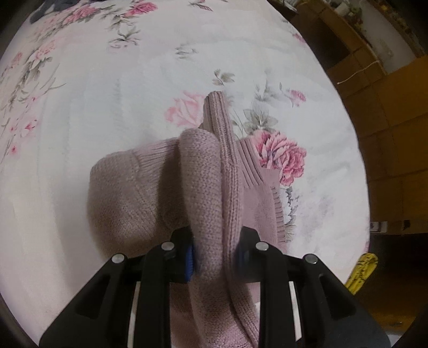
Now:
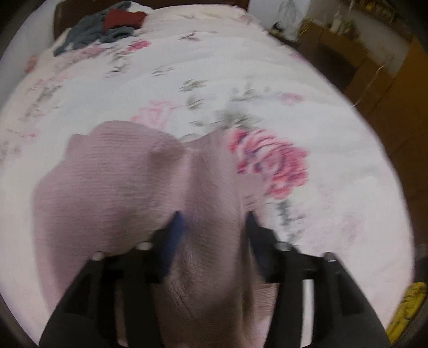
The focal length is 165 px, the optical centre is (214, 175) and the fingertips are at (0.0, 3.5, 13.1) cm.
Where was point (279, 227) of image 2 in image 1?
[287, 204]
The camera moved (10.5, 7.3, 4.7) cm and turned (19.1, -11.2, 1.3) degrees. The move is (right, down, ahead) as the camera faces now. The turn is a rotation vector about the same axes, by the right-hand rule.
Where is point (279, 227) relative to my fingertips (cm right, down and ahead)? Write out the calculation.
Same point in image 1: (287, 204)
Lens distortion: too large to triangulate
Estimated depth ~ 15.6 cm
Right of the camera ~ 6.7 cm
Down from the camera ~ 5.3 cm
From the fingertips = (right, down, depth) - fingertips = (6.7, 5.3, 15.6) - (0.0, 3.5, 13.1) = (6.7, 1.8, 2.5) cm
Between the fingers? no
